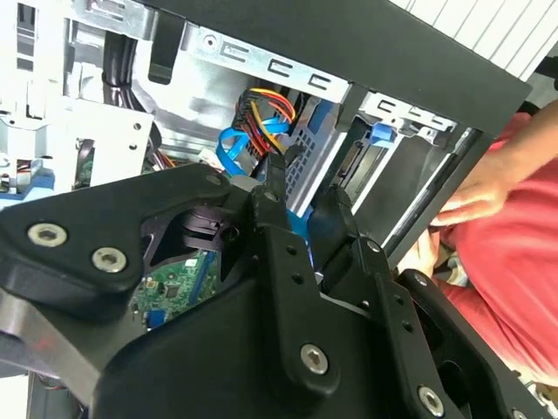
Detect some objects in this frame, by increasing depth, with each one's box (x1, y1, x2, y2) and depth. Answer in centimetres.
1. black cable bundle: [102, 31, 162, 161]; 14.7 cm
2. blue cable: [216, 117, 289, 175]; 24.9 cm
3. green circuit board: [131, 251, 219, 321]; 44.0 cm
4. blue cable: [188, 251, 215, 306]; 46.0 cm

